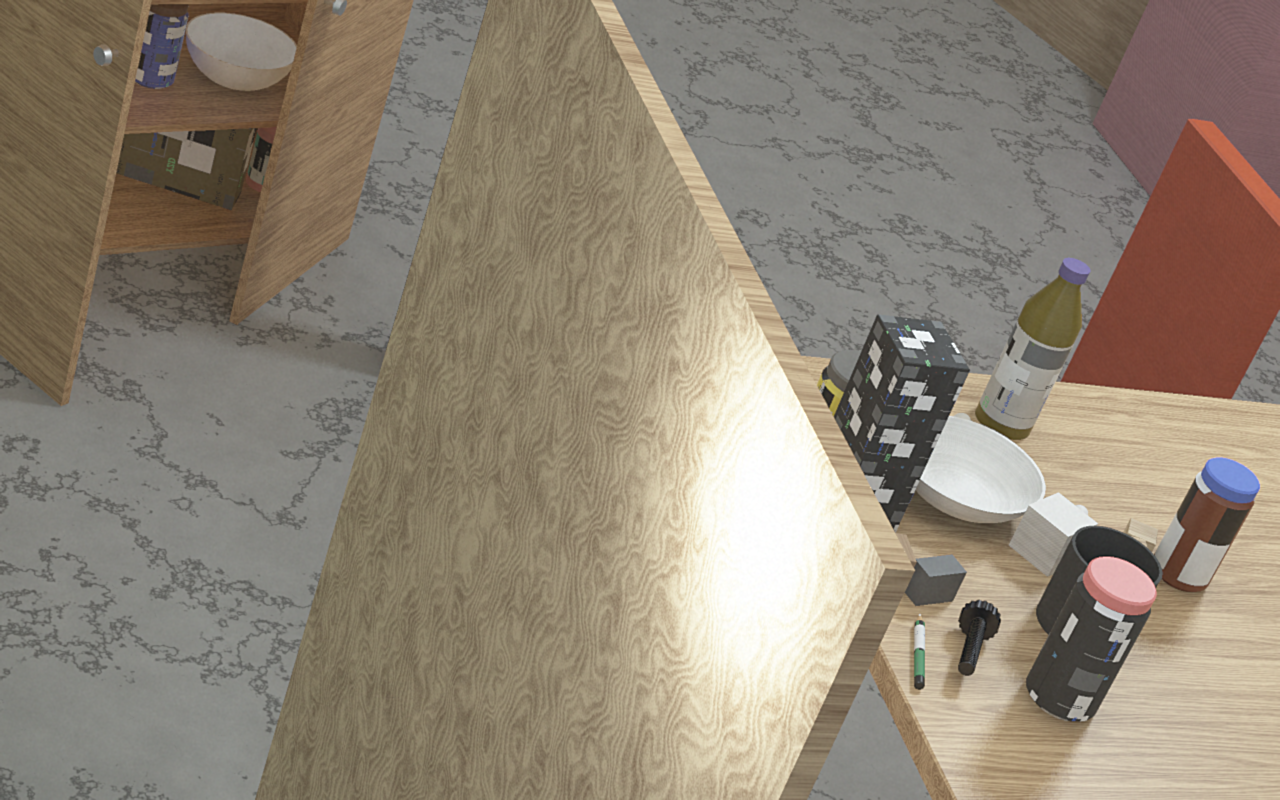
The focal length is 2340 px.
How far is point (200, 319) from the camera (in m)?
3.623
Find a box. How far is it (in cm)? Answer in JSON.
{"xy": [900, 405], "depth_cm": 217.3}
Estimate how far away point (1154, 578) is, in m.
2.204
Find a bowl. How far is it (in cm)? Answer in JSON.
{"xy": [979, 475], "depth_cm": 239.9}
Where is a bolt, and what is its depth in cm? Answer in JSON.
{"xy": [976, 630], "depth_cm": 214.1}
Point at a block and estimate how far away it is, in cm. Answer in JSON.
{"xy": [935, 580], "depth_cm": 217.8}
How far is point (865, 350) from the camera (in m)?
2.216
